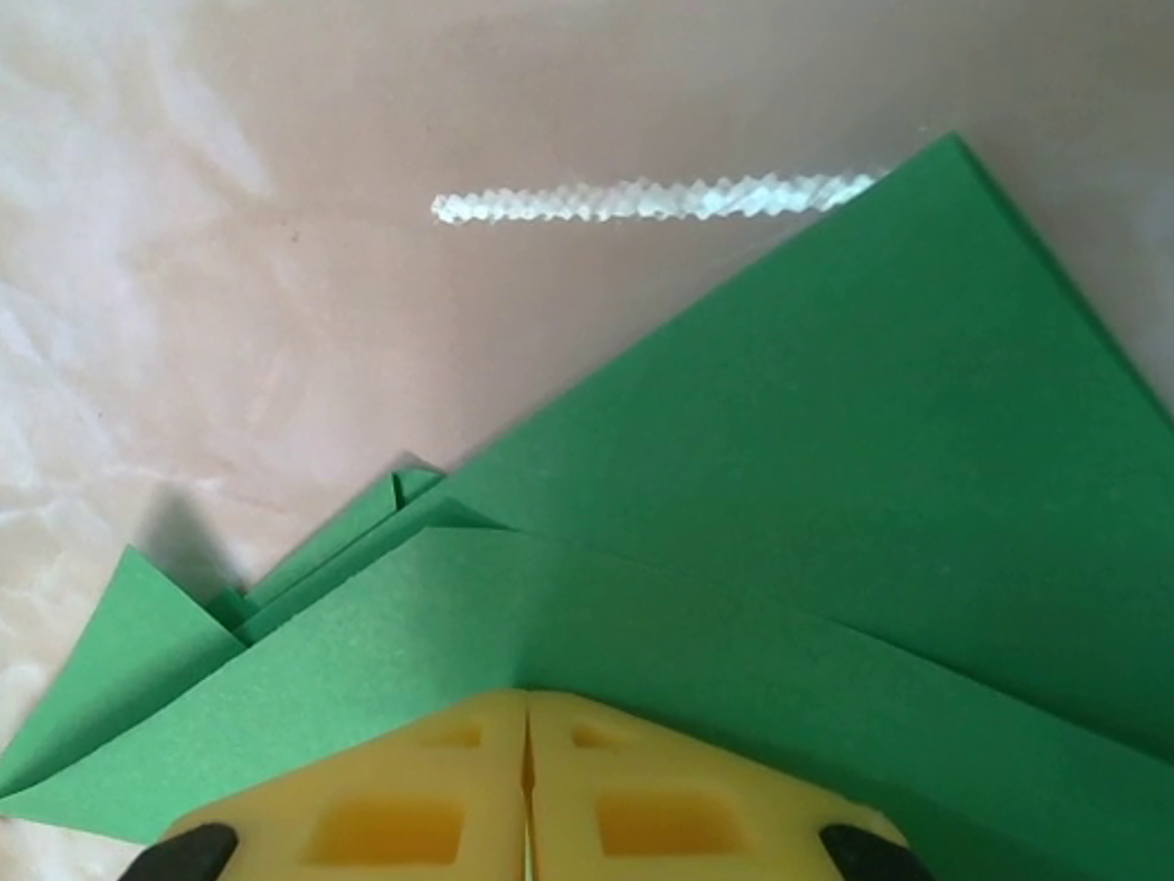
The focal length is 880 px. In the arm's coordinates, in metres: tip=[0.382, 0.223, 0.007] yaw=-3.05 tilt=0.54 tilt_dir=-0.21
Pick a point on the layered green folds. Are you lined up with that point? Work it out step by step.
Layered green folds: pixel (821, 504)
Where the gripper would land: (536, 730)
Gap right in the picture ≈ 0.027 m
Gap up in the picture ≈ 0.033 m
Picture right, in the arm's axes = (cos(yaw), sin(yaw)) = (cos(-3.05), sin(-3.05)) = (-0.996, -0.091)
Picture up, in the arm's axes = (-sin(yaw), cos(yaw)) = (0.091, -0.996)
Move = gap right · picture right + gap up · picture up = 0.027 · (-0.996, -0.091) + 0.033 · (0.091, -0.996) = (-0.024, -0.035) m
Goal = tip + move = (0.382, 0.223) + (-0.024, -0.035) = (0.358, 0.188) m
Length of the move = √((-0.024)² + (-0.035)²) = 0.042 m
Lined up (within 0.02 m)? 0.042 ≥ 0.02, so no
